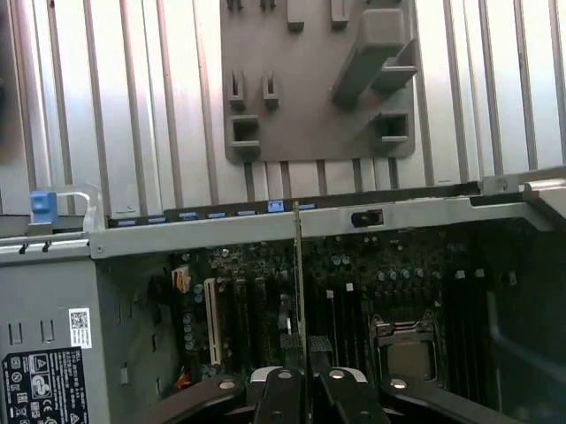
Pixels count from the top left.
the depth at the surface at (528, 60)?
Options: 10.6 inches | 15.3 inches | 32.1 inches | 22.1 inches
15.3 inches
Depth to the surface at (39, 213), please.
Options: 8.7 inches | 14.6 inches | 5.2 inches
8.7 inches
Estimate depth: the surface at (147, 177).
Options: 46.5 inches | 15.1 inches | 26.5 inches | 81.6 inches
15.1 inches
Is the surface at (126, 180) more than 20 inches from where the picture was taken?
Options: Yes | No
No
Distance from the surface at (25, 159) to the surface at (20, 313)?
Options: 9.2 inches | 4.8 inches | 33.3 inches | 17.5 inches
9.2 inches
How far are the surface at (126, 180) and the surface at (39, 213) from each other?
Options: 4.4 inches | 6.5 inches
6.5 inches
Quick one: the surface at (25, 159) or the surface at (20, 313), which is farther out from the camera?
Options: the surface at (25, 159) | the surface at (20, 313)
the surface at (25, 159)
